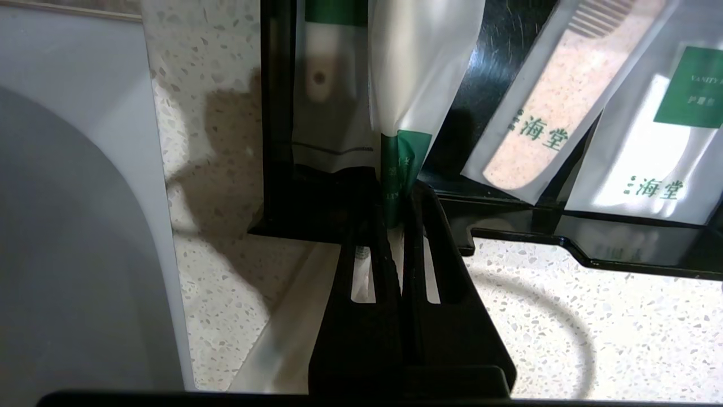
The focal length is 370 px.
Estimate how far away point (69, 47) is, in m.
0.37
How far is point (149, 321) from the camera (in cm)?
106.5
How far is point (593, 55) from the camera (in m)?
0.14
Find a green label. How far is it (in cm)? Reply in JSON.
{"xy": [691, 106], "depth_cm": 14.4}
